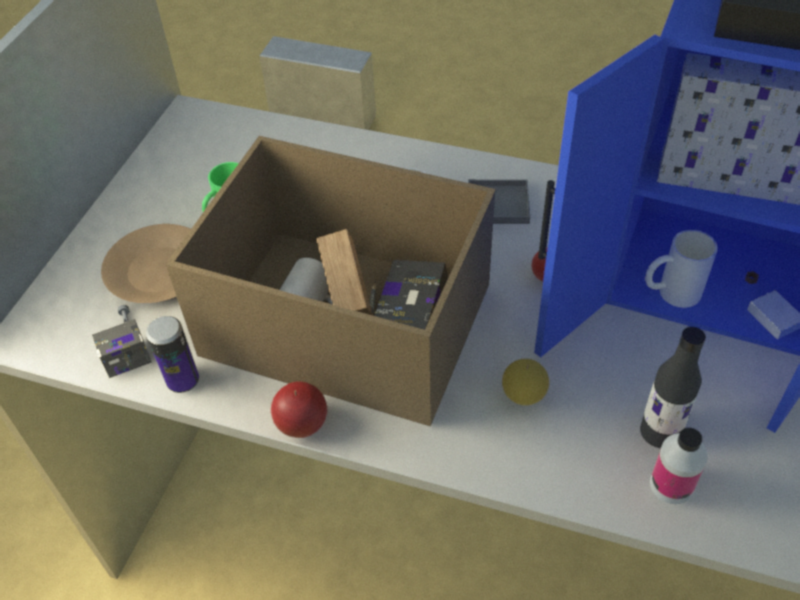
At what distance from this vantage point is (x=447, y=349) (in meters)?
1.330

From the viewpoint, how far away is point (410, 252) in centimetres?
153.4

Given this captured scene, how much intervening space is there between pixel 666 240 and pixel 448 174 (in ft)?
1.383

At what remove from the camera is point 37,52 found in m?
1.457

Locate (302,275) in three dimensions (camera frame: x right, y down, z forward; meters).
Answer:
(-0.157, -0.039, 1.454)

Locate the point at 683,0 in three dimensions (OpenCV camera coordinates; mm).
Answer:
(365, -385, 1162)

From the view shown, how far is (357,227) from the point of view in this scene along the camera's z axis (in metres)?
1.536

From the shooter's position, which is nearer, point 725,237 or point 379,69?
point 725,237

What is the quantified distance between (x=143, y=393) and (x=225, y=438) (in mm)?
981

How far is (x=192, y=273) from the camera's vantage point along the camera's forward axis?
50.52 inches

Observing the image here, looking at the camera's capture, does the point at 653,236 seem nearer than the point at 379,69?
Yes

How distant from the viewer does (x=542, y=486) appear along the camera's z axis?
128.8 centimetres

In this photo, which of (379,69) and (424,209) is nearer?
(424,209)

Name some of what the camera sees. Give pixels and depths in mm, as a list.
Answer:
- bottle [674,390]: 1214 mm
- box [121,348]: 1402 mm

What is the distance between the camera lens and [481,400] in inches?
54.55

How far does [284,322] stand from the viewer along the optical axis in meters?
1.291

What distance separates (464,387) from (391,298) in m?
0.180

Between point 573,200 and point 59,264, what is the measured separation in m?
0.931
